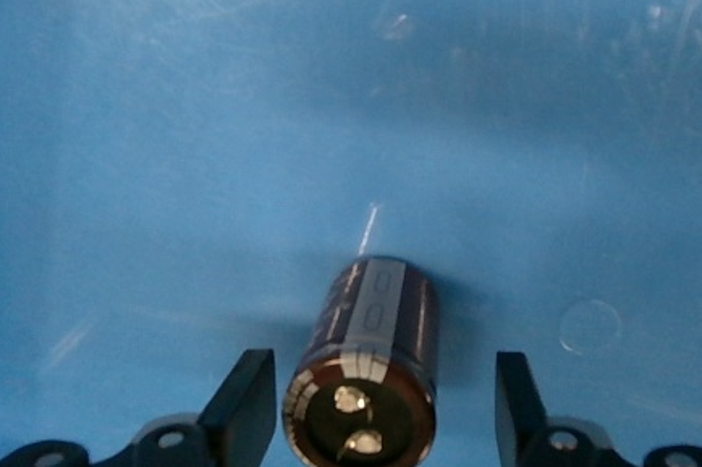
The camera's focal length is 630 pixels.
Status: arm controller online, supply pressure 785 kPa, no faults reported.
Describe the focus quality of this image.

Slightly soft and grainy

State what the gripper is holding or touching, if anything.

The gripper is open and does not appear to be holding anything.

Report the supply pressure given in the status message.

785 kPa

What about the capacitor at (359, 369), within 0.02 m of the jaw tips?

No.

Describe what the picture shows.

A dark brown cylindrical capacitor with two metal terminals lies on a scuffed blue surface between the open black jaws of a gripper.

